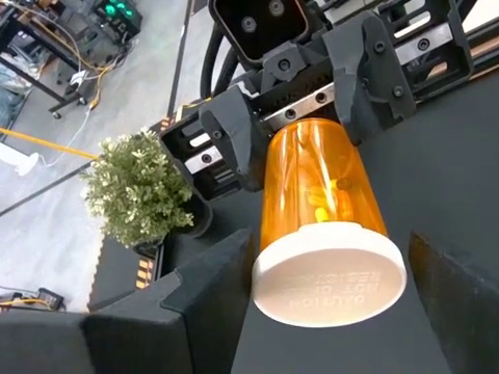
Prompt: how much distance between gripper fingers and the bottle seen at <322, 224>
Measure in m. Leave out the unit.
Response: 0.023

